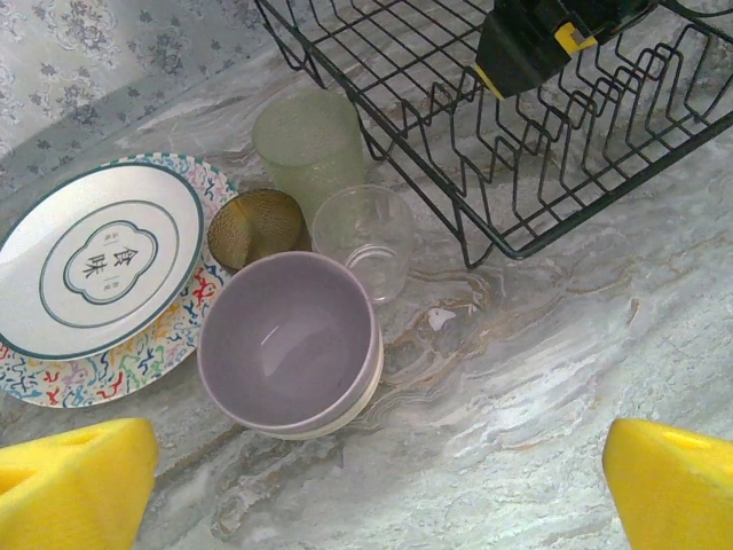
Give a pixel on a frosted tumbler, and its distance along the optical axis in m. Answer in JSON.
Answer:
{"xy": [306, 138], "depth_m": 0.321}

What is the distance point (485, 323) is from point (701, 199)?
8.76 inches

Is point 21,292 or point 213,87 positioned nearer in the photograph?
point 21,292

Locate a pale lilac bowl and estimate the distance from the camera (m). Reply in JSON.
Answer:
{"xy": [286, 340], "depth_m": 0.335}

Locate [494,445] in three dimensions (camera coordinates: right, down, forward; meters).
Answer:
(0.086, 0.119, 0.314)

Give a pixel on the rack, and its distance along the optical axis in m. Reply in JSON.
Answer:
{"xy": [517, 126], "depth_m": 0.450}

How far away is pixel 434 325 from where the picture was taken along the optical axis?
0.362m

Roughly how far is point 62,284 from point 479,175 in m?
0.392

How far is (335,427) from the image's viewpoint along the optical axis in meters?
0.283

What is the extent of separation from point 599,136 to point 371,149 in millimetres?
222

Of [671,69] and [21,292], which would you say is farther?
[671,69]

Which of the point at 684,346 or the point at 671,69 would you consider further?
the point at 671,69

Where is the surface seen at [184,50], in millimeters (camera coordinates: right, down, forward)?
(-226, -272, 539)

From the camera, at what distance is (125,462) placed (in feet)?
0.276

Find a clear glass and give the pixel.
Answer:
[364,235]

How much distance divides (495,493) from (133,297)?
0.327m

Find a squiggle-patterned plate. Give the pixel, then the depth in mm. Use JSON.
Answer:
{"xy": [172, 355], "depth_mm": 357}

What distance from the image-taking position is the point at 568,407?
1.048ft

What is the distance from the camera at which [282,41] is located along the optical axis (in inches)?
22.24

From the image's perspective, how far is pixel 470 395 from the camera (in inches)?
13.08

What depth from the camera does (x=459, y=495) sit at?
11.89 inches

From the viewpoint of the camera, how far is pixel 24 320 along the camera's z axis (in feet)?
1.243

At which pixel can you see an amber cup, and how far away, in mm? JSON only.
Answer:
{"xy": [254, 226], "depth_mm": 339}
